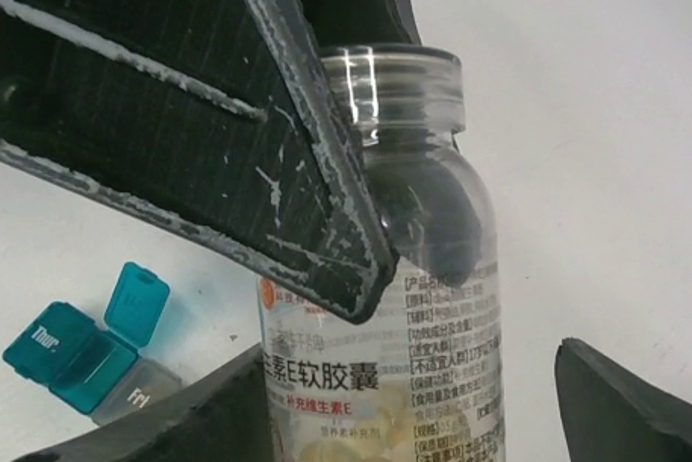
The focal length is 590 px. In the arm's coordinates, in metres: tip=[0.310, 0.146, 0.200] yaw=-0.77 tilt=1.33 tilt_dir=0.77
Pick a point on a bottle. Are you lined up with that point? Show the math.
Bottle: at (385, 405)
Spot straight below the gripper: (423, 351)
Offset right in the picture ≈ -0.011 m
Offset up in the picture ≈ -0.023 m
Picture right, in the arm's axes = (cos(yaw), sin(yaw)) = (cos(-0.77), sin(-0.77)) = (0.718, -0.696)
Picture up, in the arm's axes = (-sin(yaw), cos(yaw)) = (0.696, 0.718)
Move = offset right × picture right + offset up × picture up = -0.011 × (0.718, -0.696) + (-0.023) × (0.696, 0.718) = (-0.024, -0.009) m
New position = tip + move = (0.310, 0.146) + (-0.024, -0.009) = (0.286, 0.137) m
Length of the move = √((-0.024)² + (-0.009)²) = 0.026 m
Lined up (within 0.02 m)? 0.026 ≥ 0.02, so no
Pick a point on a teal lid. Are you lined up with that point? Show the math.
Teal lid: at (140, 299)
Spot straight below the gripper: (423, 351)
Offset right in the picture ≈ -0.131 m
Offset up in the picture ≈ 0.072 m
Picture right, in the arm's axes = (cos(yaw), sin(yaw)) = (cos(-0.77), sin(-0.77)) = (0.718, -0.696)
Picture up, in the arm's axes = (-sin(yaw), cos(yaw)) = (0.696, 0.718)
Move = offset right × picture right + offset up × picture up = -0.131 × (0.718, -0.696) + 0.072 × (0.696, 0.718) = (-0.044, 0.143) m
New position = tip + move = (0.310, 0.146) + (-0.044, 0.143) = (0.266, 0.289) m
Length of the move = √((-0.044)² + 0.143²) = 0.150 m
Lined up (within 0.02 m)? 0.150 ≥ 0.02, so no
